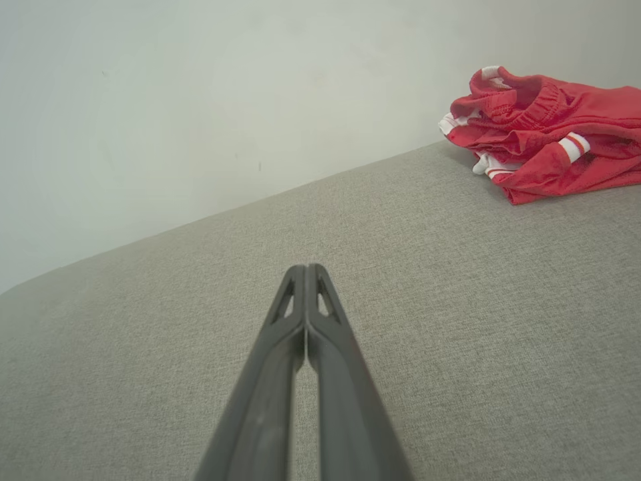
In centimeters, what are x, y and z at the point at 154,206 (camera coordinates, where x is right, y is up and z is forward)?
(-35.1, 7.2, 69.1)

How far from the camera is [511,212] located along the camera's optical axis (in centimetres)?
26.9

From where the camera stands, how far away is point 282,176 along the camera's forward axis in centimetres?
66.4

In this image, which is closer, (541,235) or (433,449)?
(433,449)

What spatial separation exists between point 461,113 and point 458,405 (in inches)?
11.86

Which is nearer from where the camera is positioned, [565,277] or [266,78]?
[565,277]

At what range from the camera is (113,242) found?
0.73 metres

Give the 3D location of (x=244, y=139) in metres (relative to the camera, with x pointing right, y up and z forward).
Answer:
(-0.143, 0.190, 0.629)

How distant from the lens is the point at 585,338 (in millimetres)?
171

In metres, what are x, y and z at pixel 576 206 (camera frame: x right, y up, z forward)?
(0.199, 0.026, 0.251)

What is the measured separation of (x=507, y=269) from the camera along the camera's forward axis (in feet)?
0.73

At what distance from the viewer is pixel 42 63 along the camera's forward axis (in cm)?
56.2

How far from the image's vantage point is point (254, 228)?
390mm

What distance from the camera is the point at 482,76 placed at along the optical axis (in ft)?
1.08

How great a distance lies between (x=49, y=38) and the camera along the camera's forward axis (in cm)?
54.4

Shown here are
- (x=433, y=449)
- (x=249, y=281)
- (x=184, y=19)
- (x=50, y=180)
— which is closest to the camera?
(x=433, y=449)

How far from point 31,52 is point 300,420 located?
747 millimetres

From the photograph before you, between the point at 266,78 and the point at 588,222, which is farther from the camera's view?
the point at 266,78

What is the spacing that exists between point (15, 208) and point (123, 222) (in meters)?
0.24

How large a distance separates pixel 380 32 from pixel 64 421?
0.64 m

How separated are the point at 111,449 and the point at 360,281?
0.21m

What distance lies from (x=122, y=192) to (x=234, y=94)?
1.031 ft

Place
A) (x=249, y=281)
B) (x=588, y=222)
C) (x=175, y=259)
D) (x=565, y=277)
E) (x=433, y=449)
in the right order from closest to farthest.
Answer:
(x=433, y=449) → (x=565, y=277) → (x=588, y=222) → (x=249, y=281) → (x=175, y=259)
